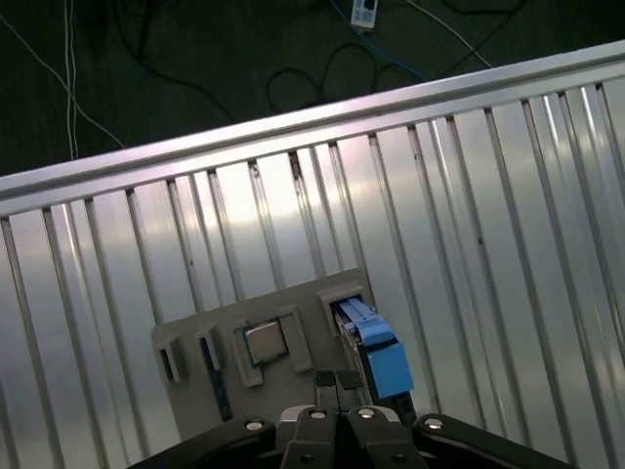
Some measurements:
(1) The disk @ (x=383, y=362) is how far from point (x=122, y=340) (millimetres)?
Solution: 269 mm
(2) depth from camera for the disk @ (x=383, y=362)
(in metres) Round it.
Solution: 0.21 m
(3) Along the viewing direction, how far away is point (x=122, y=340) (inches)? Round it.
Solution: 14 in
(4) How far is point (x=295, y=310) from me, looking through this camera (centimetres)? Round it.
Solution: 35 cm
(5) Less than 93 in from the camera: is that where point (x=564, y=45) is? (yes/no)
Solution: yes
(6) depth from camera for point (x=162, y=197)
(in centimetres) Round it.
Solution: 37 cm
